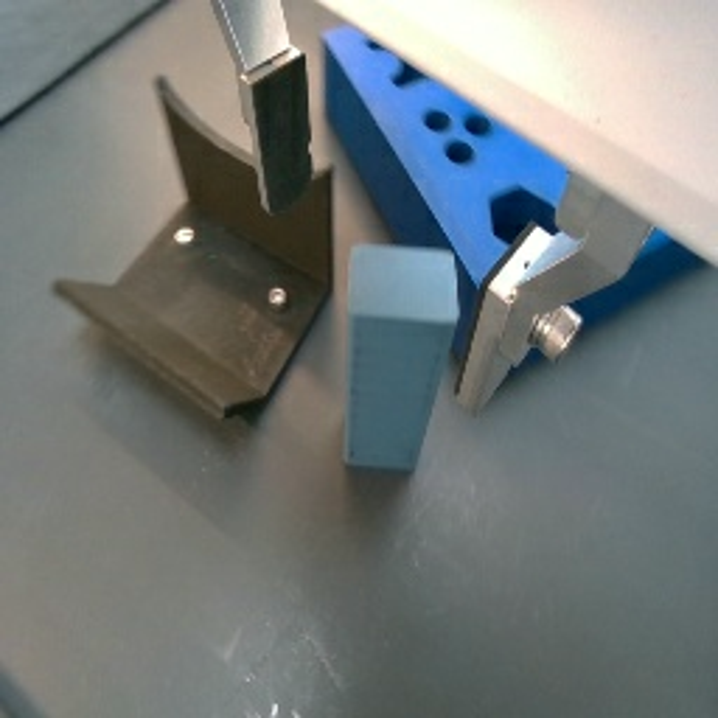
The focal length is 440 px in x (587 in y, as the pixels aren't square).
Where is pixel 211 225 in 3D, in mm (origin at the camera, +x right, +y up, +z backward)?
(-96, 69, -300)

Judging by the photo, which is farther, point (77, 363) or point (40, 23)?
point (40, 23)

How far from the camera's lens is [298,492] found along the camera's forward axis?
23.1cm

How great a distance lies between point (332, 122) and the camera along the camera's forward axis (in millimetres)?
356

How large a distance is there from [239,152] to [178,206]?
0.086m

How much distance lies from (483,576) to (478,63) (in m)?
0.193

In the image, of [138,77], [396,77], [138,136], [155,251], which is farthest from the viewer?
[138,77]

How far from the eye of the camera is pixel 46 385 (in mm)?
253

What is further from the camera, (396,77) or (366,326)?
(396,77)

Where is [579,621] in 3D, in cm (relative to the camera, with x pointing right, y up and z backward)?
(11.0, -9.5, -20.8)

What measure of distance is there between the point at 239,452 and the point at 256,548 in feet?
0.135

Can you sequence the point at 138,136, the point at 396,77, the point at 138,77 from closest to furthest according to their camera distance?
1. the point at 396,77
2. the point at 138,136
3. the point at 138,77

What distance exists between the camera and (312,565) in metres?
0.216

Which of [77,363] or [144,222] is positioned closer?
[77,363]

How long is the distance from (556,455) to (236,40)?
8.59 inches

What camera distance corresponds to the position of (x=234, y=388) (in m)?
0.234

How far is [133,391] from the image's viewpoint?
25.3 centimetres

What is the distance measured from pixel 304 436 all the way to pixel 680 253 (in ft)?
0.840

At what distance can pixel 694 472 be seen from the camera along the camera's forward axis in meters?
0.241

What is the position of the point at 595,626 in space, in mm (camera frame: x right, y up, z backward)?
(117, -96, -207)

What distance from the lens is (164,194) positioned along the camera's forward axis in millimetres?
321

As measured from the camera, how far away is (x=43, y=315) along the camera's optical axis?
274mm

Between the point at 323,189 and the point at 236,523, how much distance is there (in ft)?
0.454
